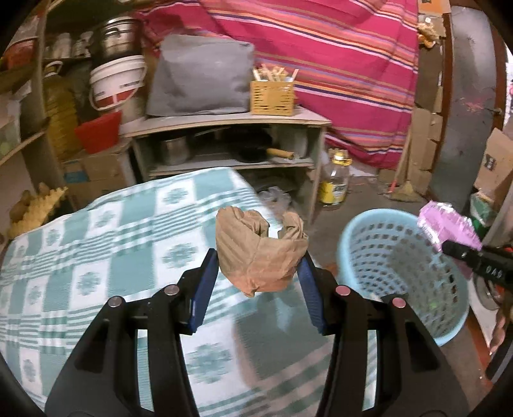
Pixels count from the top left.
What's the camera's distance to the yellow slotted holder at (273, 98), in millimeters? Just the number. 638
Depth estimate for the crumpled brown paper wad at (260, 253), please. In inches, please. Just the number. 4.1
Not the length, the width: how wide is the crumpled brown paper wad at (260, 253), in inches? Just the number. 2.0
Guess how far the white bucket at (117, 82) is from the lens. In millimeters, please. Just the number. 586
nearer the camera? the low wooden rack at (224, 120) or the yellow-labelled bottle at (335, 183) low wooden rack
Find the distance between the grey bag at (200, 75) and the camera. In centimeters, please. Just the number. 60.8
